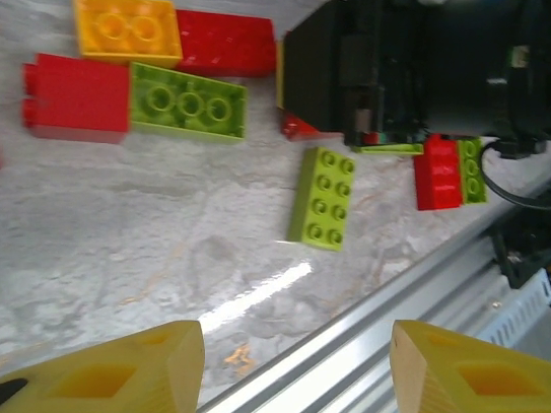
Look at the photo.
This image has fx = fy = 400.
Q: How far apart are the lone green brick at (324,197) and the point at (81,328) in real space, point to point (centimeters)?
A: 15.4 centimetres
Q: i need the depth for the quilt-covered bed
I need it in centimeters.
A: No quilt-covered bed visible
